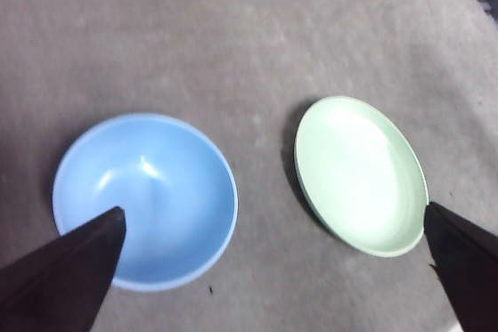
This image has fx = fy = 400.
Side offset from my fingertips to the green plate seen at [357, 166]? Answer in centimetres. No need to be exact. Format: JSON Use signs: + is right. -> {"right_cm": 10}
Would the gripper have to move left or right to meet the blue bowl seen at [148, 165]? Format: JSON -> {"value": "left"}
